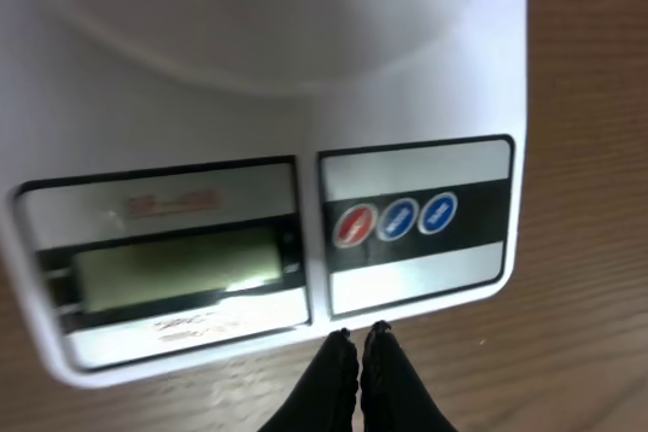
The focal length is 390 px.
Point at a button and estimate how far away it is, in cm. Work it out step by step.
Location: (396, 217)
Edges: (390, 240), (406, 198)
Size in the image = √((406 - 390)² + (240 - 198)²) = 45 px
Real size ≈ 1.5 cm
Depth = focal length × real size / size in the image = 390 × 1.5 / 45 = 13.0 cm
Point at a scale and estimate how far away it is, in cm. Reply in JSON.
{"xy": [217, 110], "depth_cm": 10.0}
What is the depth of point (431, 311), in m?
0.16
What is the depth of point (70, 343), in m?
0.10
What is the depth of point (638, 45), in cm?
16.9
